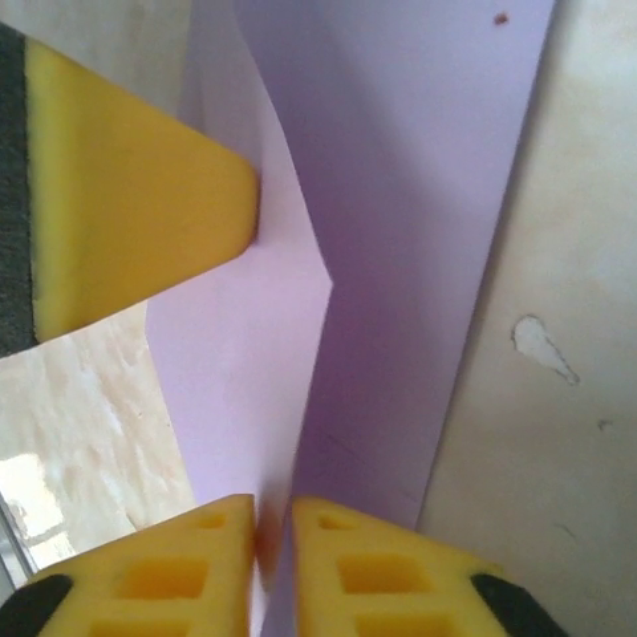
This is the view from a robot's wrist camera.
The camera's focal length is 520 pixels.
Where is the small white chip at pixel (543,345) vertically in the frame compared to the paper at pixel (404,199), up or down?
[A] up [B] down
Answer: B
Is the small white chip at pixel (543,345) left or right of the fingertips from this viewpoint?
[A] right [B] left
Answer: A
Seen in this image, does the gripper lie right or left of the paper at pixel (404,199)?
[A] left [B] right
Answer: A
